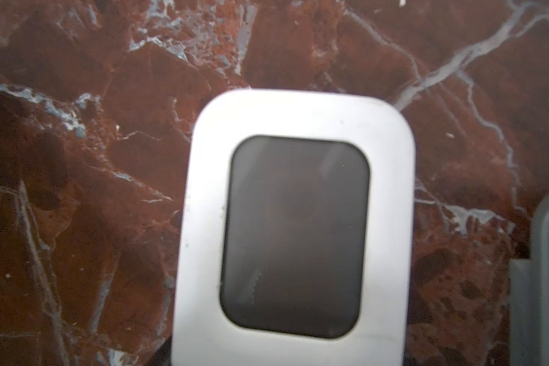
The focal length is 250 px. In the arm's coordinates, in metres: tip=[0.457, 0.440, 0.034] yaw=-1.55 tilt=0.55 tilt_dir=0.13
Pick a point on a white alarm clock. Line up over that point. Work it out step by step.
White alarm clock: at (291, 298)
Spot straight below the gripper: (281, 335)
Offset right in the picture ≈ 0.003 m
Offset up in the picture ≈ 0.020 m
Picture right, in the arm's axes = (cos(yaw), sin(yaw)) = (cos(-1.55), sin(-1.55)) = (0.021, -1.000)
Picture up, in the arm's axes = (-sin(yaw), cos(yaw)) = (1.000, 0.021)
Move = offset right × picture right + offset up × picture up = 0.003 × (0.021, -1.000) + 0.020 × (1.000, 0.021) = (0.020, -0.003) m
Target = tip + move = (0.457, 0.440) + (0.020, -0.003) = (0.477, 0.437) m
Length of the move = √(0.020² + (-0.003)²) = 0.02022 m
Lined up before the move (within 0.02 m)? 0.02022 ≥ 0.02, so no
